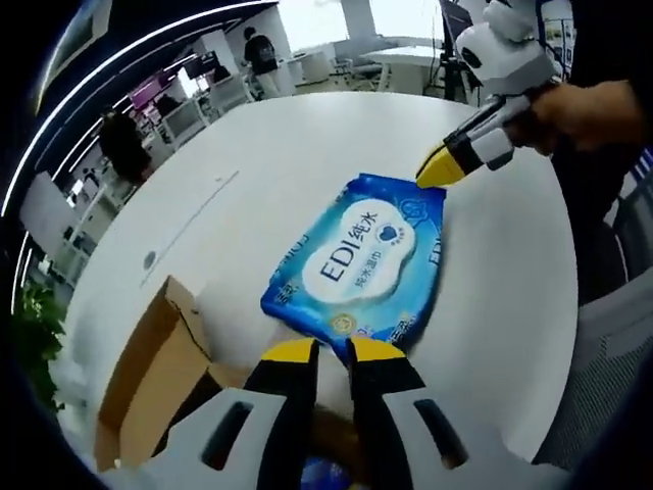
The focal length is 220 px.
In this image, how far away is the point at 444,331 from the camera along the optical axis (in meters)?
0.152

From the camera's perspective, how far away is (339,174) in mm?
293

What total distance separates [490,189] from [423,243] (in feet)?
0.528

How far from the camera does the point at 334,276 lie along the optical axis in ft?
0.538

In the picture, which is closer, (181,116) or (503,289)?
(503,289)

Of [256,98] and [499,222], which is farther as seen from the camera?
[256,98]

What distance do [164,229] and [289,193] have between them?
0.908 ft

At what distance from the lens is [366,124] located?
0.377 metres

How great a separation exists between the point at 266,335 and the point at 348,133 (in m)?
0.354

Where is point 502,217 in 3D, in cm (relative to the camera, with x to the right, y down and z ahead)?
(19.9, -3.0, 19.7)

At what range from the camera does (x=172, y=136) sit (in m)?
1.572

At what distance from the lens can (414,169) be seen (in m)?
0.269

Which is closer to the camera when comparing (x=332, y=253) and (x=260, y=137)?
(x=332, y=253)

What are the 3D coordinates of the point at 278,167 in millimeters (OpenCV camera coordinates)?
(-95, -127, 340)

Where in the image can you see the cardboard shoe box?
(153, 378)

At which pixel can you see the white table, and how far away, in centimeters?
(286, 153), 36.5 centimeters

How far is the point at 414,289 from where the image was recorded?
14.9 centimetres

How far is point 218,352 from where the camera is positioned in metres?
0.176

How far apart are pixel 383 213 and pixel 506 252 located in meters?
0.142
